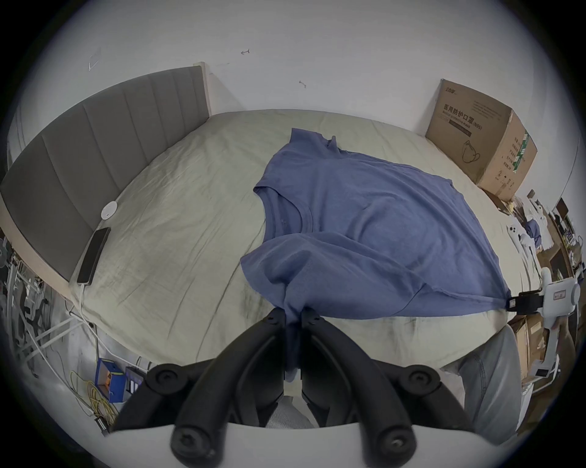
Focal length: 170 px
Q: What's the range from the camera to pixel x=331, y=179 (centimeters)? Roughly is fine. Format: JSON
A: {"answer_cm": 37}
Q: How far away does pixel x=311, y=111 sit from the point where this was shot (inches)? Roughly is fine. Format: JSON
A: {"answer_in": 33}
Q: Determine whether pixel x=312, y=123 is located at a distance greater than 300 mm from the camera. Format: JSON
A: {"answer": true}
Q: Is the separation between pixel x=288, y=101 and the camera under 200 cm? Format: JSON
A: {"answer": true}
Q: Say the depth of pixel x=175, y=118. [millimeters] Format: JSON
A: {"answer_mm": 543}
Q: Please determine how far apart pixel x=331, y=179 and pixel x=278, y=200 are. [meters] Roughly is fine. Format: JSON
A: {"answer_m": 0.14}
